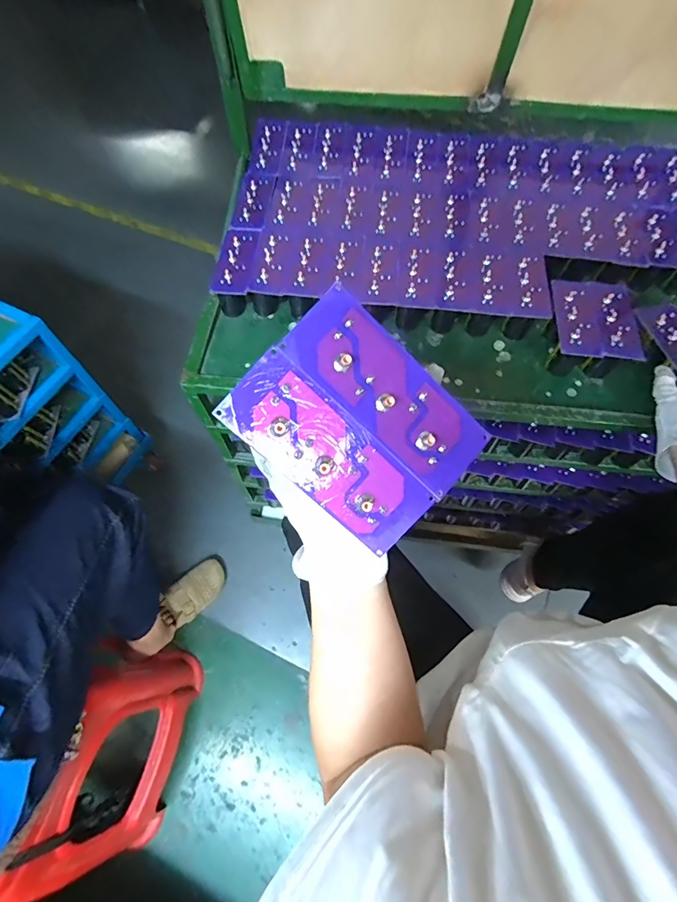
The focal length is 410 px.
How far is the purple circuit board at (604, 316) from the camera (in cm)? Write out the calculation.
Endpoints: (555, 322), (637, 322)
Actual size ≈ 11.3 cm
Size in the image = 637 − 555 = 82 px
Distance from the camera = focal length × actual size ÷ size in the image = 410 × 11.3 ÷ 82 = 56.5 cm
